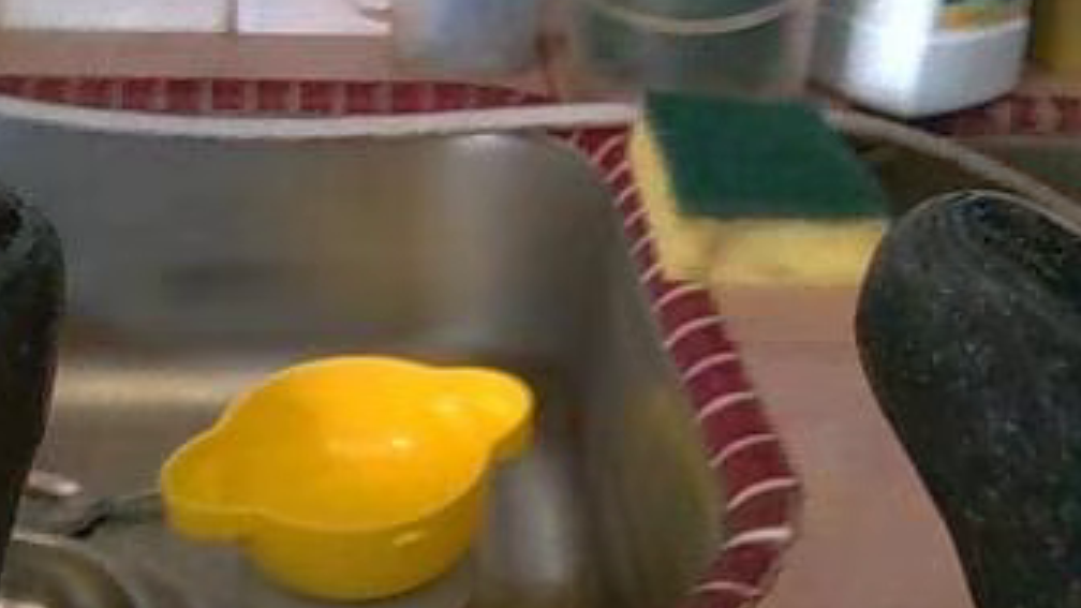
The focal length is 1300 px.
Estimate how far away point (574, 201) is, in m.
0.519
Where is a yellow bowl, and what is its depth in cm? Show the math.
Position in the image: (339, 468)
Opposite edges: (168, 458), (481, 492)
Apparent span = √((481 - 168)² + (492 - 458)²) = 315 px
True span ≈ 11.7 cm
Distance from the camera = focal length · true span / apparent span = 1300 · 11.7 / 315 = 48.3 cm
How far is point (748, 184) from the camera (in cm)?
41.3
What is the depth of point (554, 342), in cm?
53.3
